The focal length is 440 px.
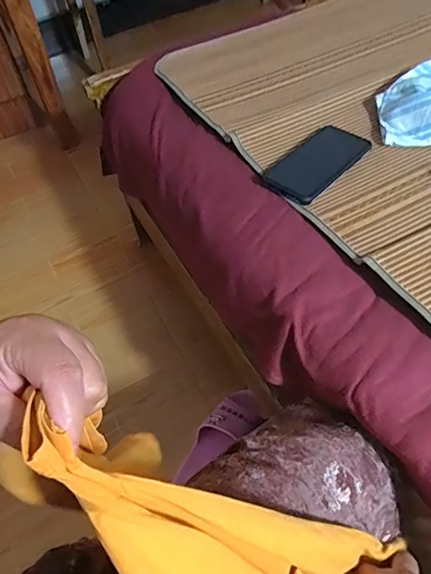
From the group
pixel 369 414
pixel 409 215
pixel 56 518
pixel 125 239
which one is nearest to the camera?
pixel 369 414

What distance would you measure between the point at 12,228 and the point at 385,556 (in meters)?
1.189

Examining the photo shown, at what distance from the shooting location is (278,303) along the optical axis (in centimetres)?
50.2

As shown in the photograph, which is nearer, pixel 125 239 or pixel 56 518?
pixel 56 518

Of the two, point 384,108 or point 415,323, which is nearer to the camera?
point 415,323

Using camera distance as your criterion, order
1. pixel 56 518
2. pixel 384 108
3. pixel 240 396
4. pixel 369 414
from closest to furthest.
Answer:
pixel 369 414 → pixel 56 518 → pixel 384 108 → pixel 240 396

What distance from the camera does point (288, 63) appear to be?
0.785 meters

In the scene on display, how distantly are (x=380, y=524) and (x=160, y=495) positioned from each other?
0.882ft

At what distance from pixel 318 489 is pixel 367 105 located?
566 mm

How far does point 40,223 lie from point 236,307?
0.846 m

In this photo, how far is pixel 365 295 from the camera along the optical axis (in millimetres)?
494

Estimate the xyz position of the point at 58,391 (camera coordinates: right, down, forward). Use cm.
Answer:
(-7.9, 5.2, 22.1)

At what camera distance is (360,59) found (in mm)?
789

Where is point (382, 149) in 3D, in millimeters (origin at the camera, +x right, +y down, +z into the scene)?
(235, -194, 626)

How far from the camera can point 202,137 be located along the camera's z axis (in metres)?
0.678

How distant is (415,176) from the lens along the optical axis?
58.9 centimetres

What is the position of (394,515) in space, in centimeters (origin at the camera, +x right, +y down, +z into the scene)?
(17.6, 22.4, 43.4)

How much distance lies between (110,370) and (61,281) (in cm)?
31.8

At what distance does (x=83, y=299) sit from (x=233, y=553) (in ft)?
2.869

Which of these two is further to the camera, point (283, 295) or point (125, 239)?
point (125, 239)

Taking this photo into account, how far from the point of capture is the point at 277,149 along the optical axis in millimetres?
637

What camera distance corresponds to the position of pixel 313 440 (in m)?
0.446

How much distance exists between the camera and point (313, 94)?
28.45 inches
